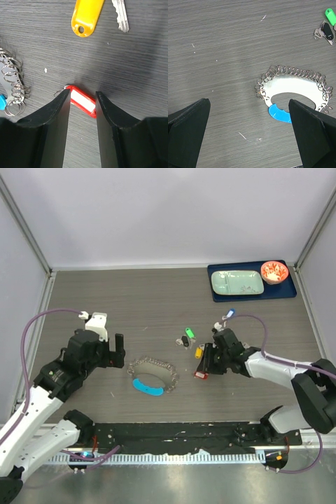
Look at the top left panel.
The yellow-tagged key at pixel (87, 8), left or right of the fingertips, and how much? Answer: 0.004 meters right.
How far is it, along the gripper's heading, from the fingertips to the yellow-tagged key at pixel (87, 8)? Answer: 0.035 meters.
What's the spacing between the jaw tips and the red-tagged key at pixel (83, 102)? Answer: 0.013 meters.
